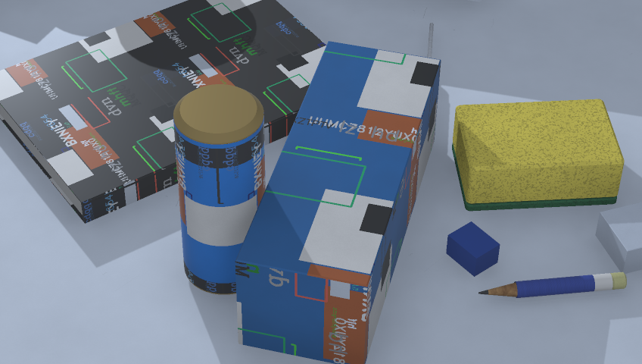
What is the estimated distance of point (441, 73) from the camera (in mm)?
1101

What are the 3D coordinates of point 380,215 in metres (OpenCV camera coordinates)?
(0.036, 0.020, 0.880)

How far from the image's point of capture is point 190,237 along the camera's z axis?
2.964 ft

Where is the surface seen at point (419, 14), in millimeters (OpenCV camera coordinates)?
(77, -132, 1156)

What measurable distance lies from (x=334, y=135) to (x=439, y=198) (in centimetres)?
10.6

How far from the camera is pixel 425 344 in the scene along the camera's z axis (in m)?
0.902

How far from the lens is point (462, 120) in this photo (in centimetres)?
99.9

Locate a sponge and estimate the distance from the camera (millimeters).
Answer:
(536, 155), 974 millimeters

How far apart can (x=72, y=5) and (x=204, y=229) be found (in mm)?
340

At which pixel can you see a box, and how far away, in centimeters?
(338, 206), 88.5 centimeters

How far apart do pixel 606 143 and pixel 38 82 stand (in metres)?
0.404

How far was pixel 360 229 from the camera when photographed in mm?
871

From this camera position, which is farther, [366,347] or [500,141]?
[500,141]

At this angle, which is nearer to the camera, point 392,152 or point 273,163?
point 392,152

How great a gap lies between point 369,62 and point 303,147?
0.098 metres

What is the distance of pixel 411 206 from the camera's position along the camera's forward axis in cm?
97.8

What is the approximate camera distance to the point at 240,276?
33.81 inches

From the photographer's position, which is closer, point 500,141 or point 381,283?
point 381,283

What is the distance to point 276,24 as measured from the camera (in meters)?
1.112
